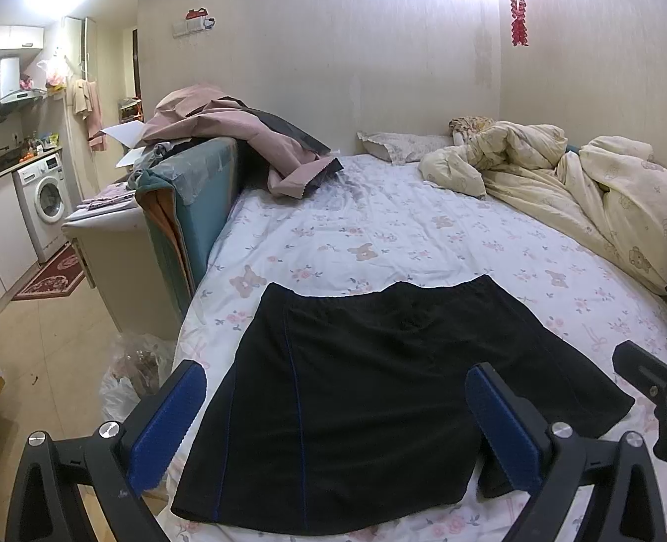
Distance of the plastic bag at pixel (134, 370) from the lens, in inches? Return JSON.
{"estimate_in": 27.1}
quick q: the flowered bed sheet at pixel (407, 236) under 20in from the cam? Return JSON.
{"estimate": false}
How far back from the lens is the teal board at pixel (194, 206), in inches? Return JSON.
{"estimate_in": 17.2}
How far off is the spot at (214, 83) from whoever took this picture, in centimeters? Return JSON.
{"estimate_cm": 119.4}
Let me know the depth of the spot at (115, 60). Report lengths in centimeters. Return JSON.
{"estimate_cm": 189.1}
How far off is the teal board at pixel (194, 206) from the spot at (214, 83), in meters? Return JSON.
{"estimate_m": 1.165}
